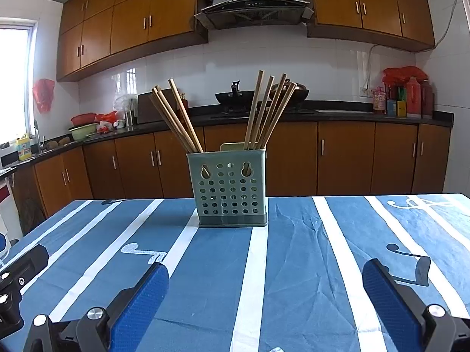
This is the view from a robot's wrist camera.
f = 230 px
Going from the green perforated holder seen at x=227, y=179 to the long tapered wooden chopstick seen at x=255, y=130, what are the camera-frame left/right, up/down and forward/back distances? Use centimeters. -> 4.8 to the right, 7.4 up, 4.0 back
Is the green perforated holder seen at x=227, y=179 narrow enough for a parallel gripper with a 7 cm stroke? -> no
